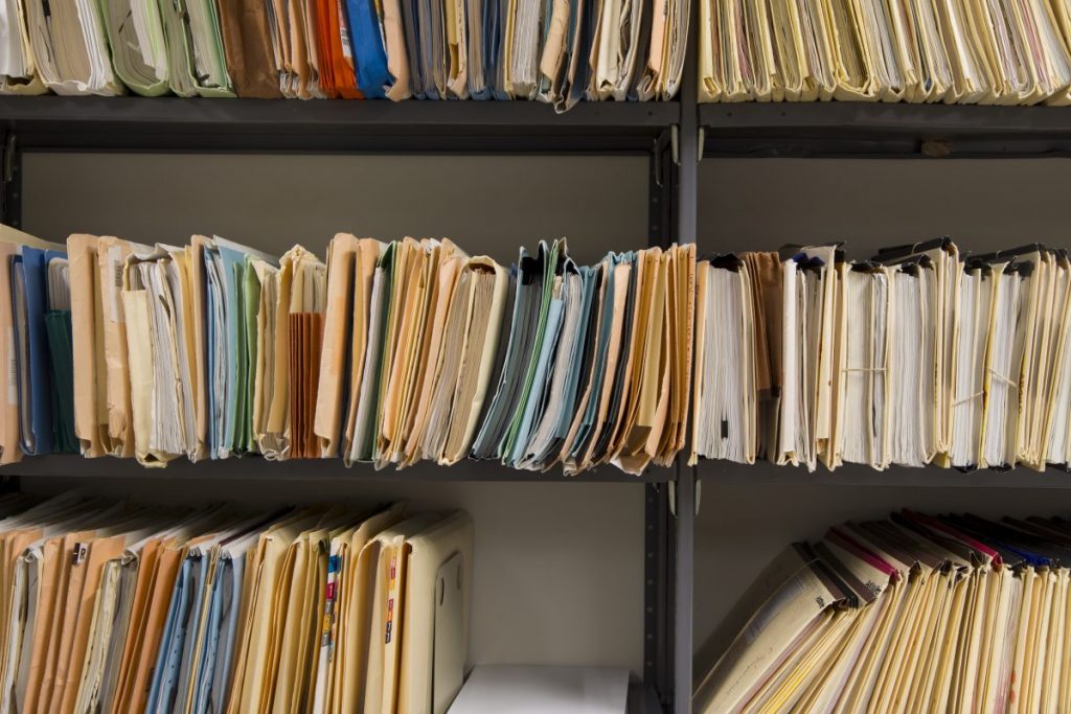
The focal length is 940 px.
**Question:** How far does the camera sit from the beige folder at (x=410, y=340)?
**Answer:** 0.993 m.

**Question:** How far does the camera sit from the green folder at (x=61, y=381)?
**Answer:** 1.049 m.

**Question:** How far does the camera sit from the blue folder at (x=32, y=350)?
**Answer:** 1.038 m.

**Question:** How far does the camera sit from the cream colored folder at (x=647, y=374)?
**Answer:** 0.978 m.

